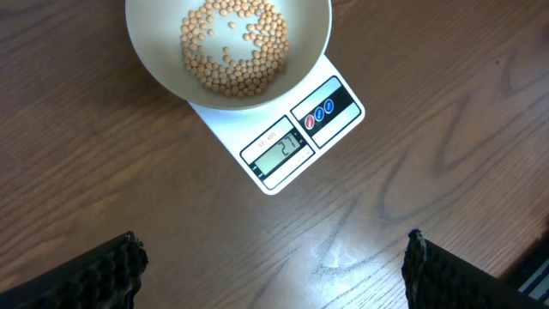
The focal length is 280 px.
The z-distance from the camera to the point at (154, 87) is 32cm.
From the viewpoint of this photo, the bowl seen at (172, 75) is 25cm away.
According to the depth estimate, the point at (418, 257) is 9cm from the camera.
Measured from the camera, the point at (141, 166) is 31cm away.
